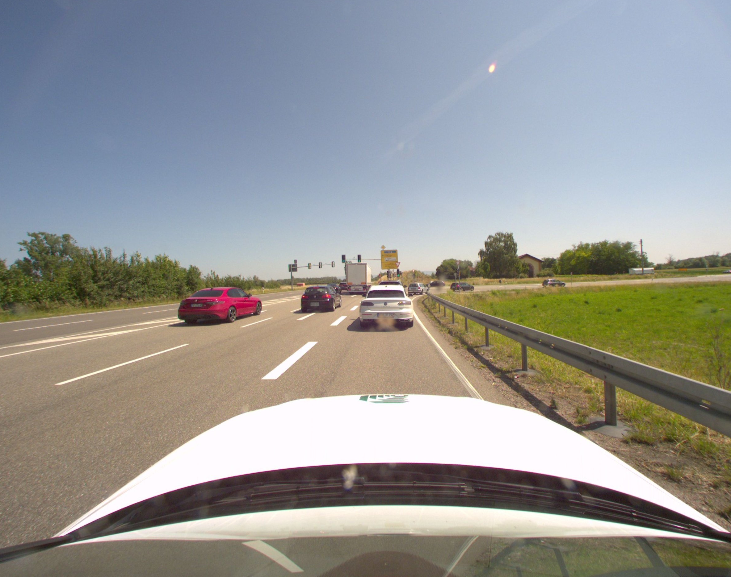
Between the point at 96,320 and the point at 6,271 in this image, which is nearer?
the point at 96,320

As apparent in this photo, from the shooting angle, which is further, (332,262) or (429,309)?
(332,262)

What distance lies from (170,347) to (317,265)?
2496 inches

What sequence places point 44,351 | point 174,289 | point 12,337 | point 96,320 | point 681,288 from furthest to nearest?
1. point 681,288
2. point 174,289
3. point 96,320
4. point 12,337
5. point 44,351

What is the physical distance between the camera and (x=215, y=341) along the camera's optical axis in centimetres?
856

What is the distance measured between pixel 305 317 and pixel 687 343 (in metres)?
18.0

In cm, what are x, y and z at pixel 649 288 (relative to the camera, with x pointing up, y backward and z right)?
(1, -4493, 4469)

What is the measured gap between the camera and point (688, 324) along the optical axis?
682 inches

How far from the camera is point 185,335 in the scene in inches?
375

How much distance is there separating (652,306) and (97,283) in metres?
46.2

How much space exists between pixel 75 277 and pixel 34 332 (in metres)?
14.6

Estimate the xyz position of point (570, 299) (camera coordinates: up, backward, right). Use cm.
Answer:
(-126, -3443, 2442)

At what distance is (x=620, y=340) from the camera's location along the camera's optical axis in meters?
14.5

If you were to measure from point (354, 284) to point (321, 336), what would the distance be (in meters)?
28.7

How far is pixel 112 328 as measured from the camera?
11.7 m

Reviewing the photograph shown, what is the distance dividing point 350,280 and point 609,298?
30.9 meters

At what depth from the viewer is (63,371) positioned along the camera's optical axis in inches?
229

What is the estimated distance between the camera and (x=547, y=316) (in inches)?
909

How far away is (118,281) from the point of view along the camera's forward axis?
2553 centimetres

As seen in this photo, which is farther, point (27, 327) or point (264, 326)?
point (27, 327)

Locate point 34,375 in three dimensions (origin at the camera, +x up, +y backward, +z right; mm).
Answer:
(-1522, -5653, -5859)

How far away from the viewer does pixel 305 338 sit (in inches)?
331

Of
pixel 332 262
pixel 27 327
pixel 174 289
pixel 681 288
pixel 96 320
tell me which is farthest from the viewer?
pixel 332 262
